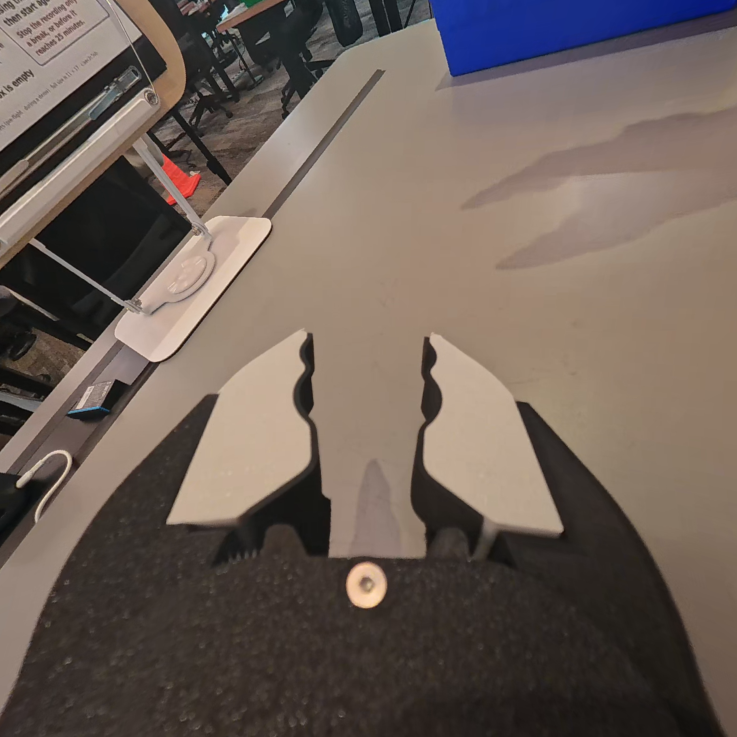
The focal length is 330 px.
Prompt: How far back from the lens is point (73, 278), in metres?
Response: roughly 0.91 m

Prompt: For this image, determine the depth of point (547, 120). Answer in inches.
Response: roughly 12 in

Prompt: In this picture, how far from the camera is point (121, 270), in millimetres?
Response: roughly 999 mm

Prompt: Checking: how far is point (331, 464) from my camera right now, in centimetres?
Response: roughly 22 cm

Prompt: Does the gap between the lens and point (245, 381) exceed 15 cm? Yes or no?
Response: no

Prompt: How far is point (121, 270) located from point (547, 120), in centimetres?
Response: roughly 116 cm

